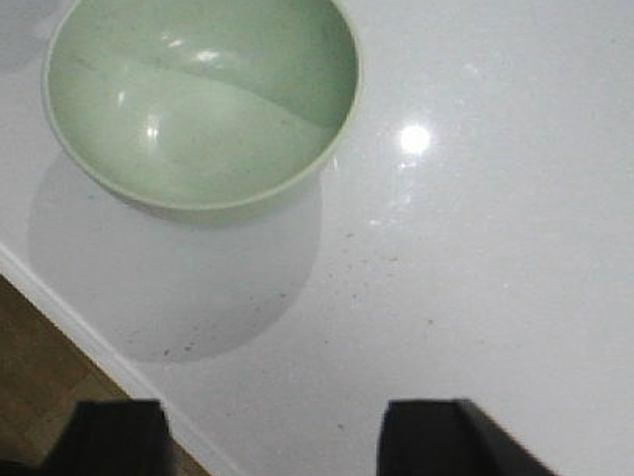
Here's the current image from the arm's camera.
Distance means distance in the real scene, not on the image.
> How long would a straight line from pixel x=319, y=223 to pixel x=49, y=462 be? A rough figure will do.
Roughly 28 centimetres.
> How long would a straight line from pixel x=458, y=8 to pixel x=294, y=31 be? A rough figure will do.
Roughly 11 centimetres.
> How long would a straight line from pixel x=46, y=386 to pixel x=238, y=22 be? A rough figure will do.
Roughly 84 centimetres.
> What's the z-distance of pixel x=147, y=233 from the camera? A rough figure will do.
Roughly 36 centimetres.
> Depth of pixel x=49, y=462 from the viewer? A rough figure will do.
Roughly 9 centimetres.
